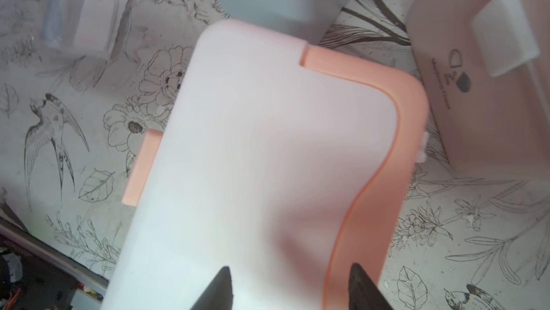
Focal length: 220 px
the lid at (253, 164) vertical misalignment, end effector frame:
0.023 metres up.
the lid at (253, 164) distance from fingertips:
0.062 metres.
